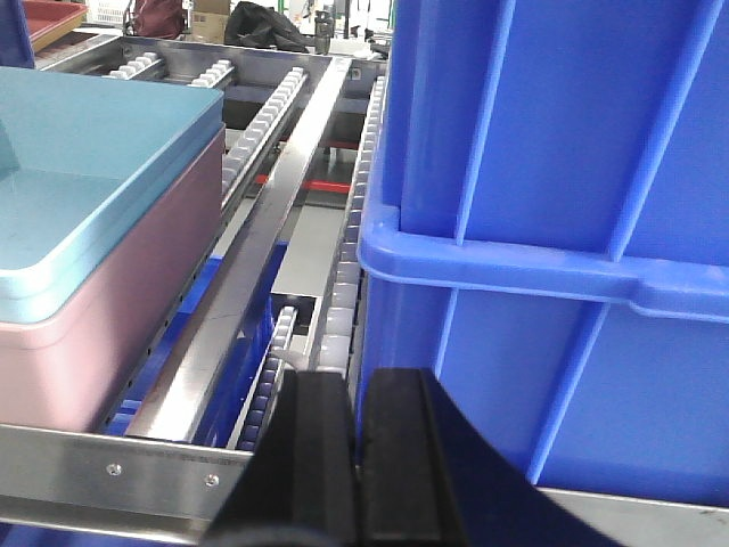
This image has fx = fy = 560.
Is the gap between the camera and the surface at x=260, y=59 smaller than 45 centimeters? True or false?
False.

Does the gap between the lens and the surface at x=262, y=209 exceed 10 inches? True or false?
True.

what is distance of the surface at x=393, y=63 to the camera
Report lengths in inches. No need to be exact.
9 inches.

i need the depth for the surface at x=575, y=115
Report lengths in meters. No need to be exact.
0.22 meters.

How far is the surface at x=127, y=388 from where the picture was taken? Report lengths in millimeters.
405 millimeters.

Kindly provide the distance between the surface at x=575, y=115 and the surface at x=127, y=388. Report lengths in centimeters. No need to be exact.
35 centimeters.

